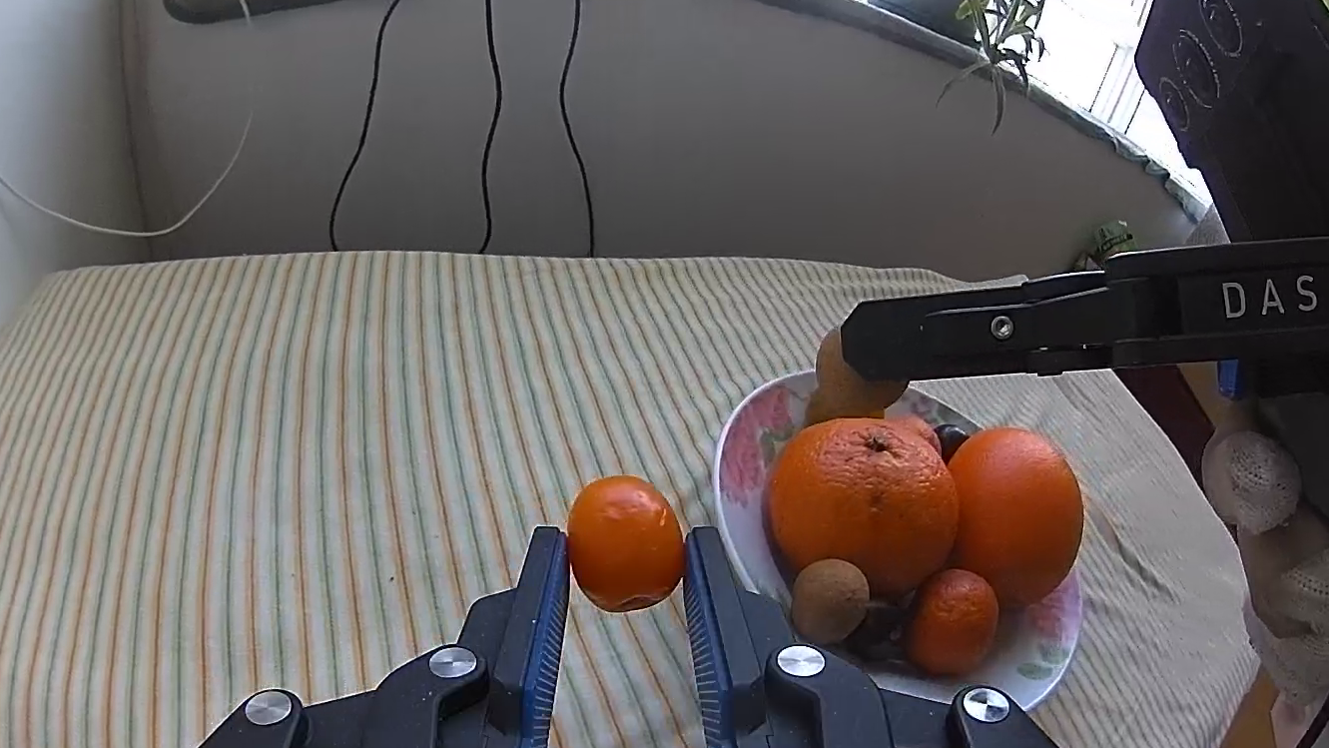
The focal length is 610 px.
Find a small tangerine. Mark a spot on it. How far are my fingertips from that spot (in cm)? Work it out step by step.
Where the fingertips would meet: pixel (624, 546), depth ~ 13.1 cm
Small tangerine: pixel (626, 543), depth ~ 11.4 cm
Forward = object depth - fingertip depth = 11.4 - 13.1 = -1.7 cm
Right of the fingertips ~ 0.0 cm
Down from the fingertips ~ -0.5 cm
Total distance = sqrt(forward**2 + right**2 + down**2) = sqrt((-1.7)**2 + 0.0**2 + (-0.5)**2) = 1.8 cm
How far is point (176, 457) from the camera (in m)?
0.199
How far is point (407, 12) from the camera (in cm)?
35.7
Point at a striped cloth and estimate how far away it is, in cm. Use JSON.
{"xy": [240, 473], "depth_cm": 20.4}
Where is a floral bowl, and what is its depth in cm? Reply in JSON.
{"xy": [744, 468], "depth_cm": 23.3}
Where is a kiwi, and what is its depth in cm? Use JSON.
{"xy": [829, 593], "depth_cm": 16.9}
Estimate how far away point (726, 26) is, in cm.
43.3
